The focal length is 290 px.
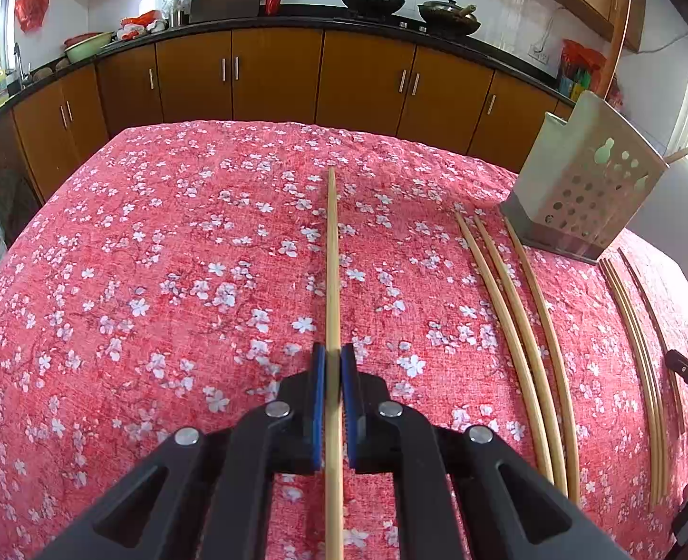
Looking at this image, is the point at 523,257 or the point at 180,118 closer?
the point at 523,257

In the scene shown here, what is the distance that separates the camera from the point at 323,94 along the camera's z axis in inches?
41.92

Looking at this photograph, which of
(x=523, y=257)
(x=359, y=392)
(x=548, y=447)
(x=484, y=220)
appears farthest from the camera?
(x=484, y=220)

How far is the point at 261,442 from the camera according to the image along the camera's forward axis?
0.062 m

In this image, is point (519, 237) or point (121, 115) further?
point (121, 115)

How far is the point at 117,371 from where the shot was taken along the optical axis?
0.339 feet

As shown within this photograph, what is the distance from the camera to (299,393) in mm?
87

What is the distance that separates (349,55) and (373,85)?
0.566 feet

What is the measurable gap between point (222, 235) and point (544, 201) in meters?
0.236

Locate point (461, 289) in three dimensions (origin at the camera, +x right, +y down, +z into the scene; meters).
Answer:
(0.073, 0.006, 0.170)

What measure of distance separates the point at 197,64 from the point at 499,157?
1.517 metres

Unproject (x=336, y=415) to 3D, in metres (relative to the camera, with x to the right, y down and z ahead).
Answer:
(-0.003, 0.055, 0.110)

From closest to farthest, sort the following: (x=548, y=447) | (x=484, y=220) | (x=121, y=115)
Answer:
1. (x=548, y=447)
2. (x=484, y=220)
3. (x=121, y=115)

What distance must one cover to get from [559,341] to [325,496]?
0.563ft

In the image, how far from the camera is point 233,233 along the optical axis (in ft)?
0.562

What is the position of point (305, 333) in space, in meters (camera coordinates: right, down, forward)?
(-0.018, 0.025, 0.136)

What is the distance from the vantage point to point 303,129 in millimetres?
279

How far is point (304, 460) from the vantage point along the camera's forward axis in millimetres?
64

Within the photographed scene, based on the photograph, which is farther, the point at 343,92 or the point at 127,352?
the point at 343,92

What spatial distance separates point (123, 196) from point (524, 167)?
1.112ft

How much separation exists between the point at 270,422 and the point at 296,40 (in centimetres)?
128.0

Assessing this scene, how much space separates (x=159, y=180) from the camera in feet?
0.650

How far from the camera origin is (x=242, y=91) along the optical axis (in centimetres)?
102.1
